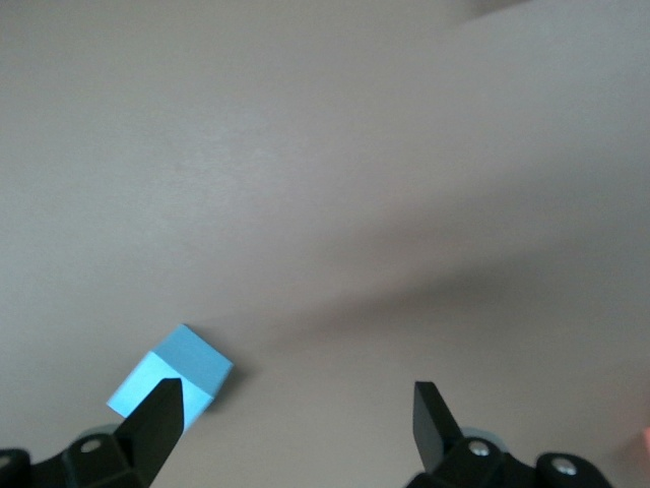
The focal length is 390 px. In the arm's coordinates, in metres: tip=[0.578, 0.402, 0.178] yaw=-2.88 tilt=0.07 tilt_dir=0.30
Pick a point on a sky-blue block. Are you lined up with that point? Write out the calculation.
Sky-blue block: pixel (184, 356)
Going straight down, the gripper lands at: (327, 289)
Gap right in the picture ≈ -0.116 m
Gap up in the picture ≈ -0.048 m
Picture right, in the arm's axes = (cos(yaw), sin(yaw)) = (cos(-2.88), sin(-2.88)) = (-0.966, -0.259)
Picture up, in the arm's axes = (-sin(yaw), cos(yaw)) = (0.259, -0.966)
Move = gap right * picture right + gap up * picture up = -0.116 * (-0.966, -0.259) + (-0.048) * (0.259, -0.966) = (0.100, 0.076) m
New position = tip + move = (0.578, 0.402) + (0.100, 0.076) = (0.678, 0.478) m
Length of the move = sqrt(0.100^2 + 0.076^2) = 0.126 m
Lined up (within 0.02 m)? 0.126 >= 0.02, so no
